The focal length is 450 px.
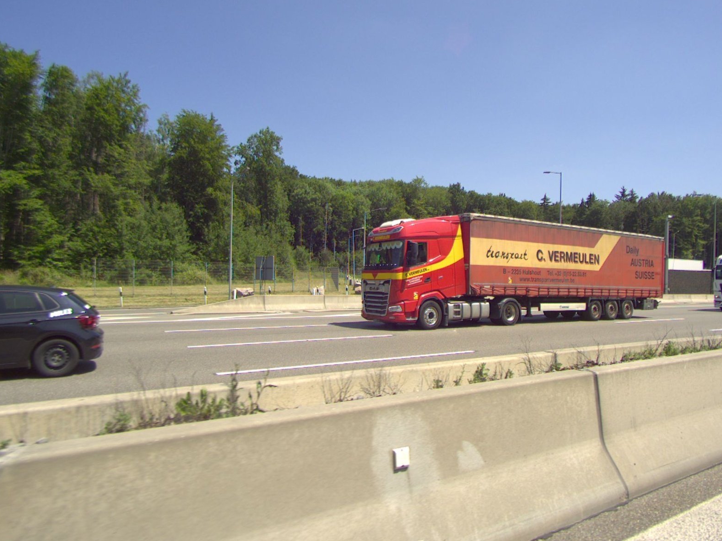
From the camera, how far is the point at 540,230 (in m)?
18.8

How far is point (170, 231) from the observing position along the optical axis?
44.1 metres

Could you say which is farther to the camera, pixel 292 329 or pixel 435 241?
pixel 435 241

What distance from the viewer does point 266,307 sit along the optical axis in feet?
74.5

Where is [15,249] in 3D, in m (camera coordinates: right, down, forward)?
(-32.72, -1.87, 42.01)

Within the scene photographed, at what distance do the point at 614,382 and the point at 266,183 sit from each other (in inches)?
2791

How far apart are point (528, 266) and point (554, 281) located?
176 centimetres

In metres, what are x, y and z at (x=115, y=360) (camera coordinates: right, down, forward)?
(-4.61, 1.61, 8.33)

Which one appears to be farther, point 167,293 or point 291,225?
point 291,225

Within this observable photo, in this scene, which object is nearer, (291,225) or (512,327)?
(512,327)

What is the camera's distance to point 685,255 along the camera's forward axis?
62262 mm

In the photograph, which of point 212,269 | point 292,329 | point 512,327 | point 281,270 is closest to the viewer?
point 292,329

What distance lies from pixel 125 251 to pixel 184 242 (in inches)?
297

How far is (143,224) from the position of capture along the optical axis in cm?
4188

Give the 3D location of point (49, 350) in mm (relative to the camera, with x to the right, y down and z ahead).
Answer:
(-4992, 1231, 7113)

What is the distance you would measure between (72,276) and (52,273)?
149 cm

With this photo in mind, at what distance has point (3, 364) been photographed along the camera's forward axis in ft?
22.1

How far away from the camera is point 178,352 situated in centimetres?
809

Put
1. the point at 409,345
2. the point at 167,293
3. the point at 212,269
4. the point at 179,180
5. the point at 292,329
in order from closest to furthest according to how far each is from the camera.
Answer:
the point at 409,345
the point at 292,329
the point at 167,293
the point at 212,269
the point at 179,180

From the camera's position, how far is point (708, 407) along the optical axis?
417 cm

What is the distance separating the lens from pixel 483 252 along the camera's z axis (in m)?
17.0

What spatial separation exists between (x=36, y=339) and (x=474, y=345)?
8.87 meters

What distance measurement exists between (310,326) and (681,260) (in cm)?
6476
